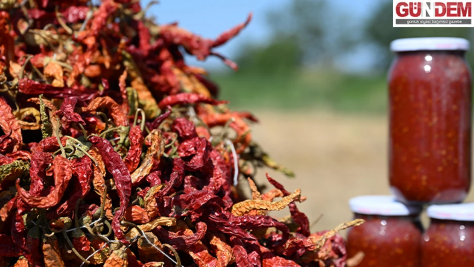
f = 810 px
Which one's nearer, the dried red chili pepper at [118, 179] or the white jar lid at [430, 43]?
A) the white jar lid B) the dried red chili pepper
B)
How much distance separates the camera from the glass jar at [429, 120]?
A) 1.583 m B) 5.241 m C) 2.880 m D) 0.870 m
D)
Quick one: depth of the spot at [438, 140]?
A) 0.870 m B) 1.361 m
A)
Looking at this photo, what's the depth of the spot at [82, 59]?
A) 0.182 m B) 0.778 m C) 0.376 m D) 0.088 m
B)
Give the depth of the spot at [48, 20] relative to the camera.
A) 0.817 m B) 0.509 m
A)
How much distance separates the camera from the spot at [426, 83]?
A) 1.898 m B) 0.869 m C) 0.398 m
B)
